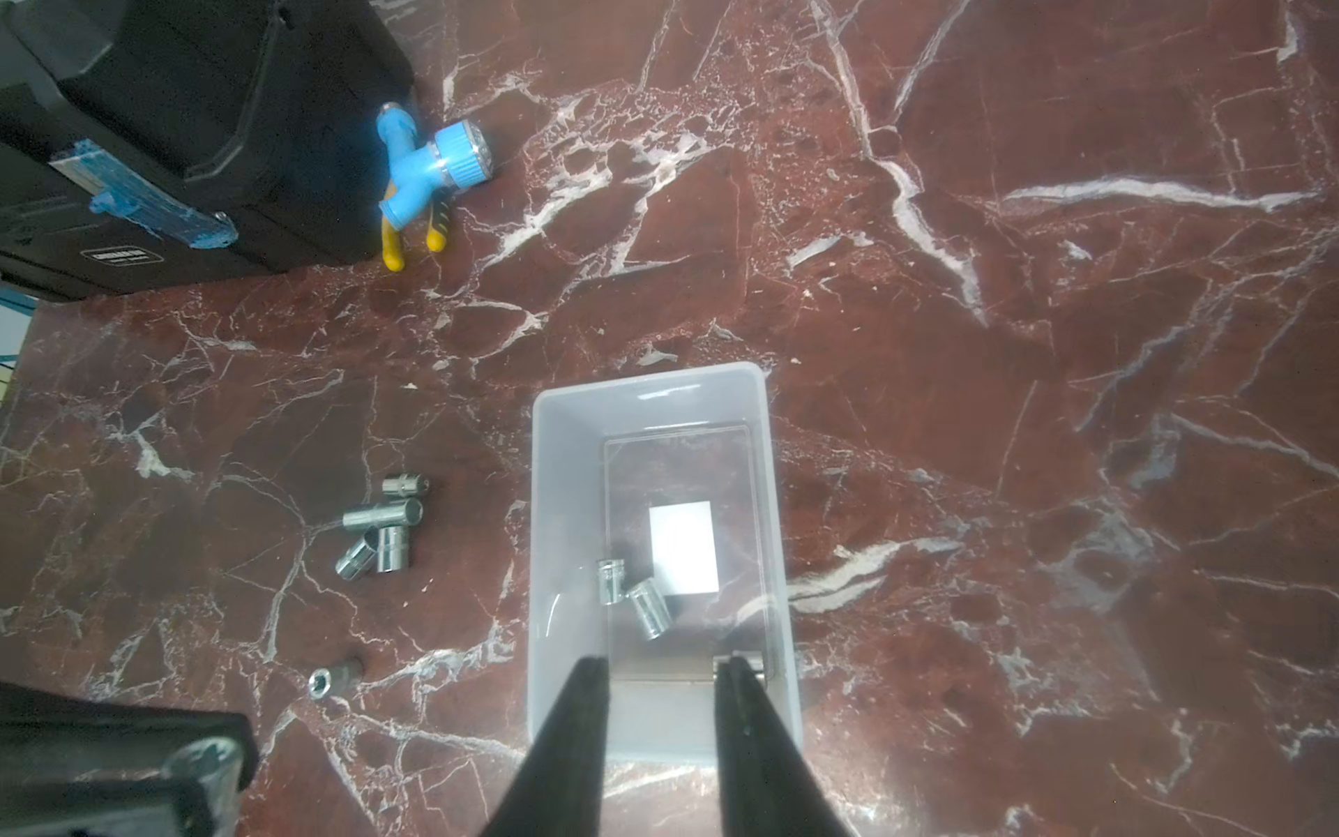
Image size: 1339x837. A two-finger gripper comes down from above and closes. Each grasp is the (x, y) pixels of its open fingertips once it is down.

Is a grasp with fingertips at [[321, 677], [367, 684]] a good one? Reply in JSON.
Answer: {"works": true}

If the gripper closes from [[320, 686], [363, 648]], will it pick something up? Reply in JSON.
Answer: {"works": true}

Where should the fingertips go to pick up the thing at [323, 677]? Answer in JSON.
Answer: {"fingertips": [[333, 736], [349, 622]]}

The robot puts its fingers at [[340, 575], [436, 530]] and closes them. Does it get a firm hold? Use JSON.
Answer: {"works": true}

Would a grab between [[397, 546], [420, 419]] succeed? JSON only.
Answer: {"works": false, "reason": "finger_hits_object"}

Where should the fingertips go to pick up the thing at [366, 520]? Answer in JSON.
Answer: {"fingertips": [[379, 591], [400, 460]]}

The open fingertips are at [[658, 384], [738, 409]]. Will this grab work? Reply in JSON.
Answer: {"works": false, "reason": "finger_hits_object"}

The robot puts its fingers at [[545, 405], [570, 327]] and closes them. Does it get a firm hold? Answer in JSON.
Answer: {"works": false, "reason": "finger_hits_object"}

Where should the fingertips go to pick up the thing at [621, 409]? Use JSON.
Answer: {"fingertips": [[742, 530], [804, 526]]}

